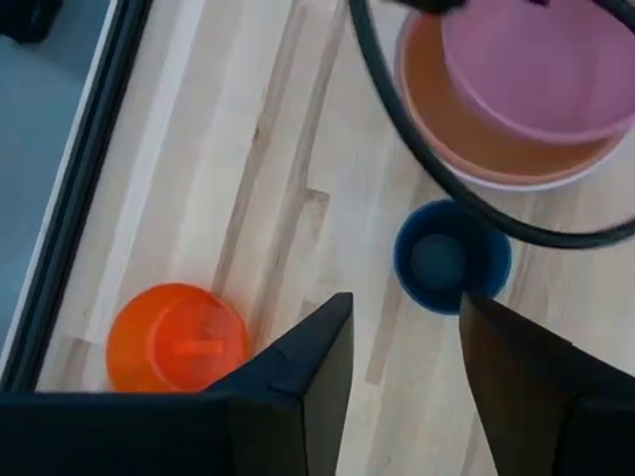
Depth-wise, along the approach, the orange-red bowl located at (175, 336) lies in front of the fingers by 25.0cm.
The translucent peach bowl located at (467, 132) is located 23.4cm from the end effector's fingertips.
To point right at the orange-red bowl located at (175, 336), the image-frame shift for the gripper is down.
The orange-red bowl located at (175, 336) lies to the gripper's left.
